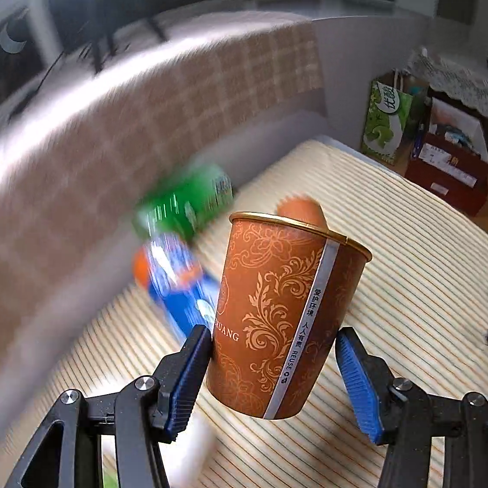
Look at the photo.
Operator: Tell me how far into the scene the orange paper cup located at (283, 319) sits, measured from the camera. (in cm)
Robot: Looks like 9.4 cm.
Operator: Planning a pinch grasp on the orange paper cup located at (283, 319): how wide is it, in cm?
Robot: I'd estimate 5.0 cm.
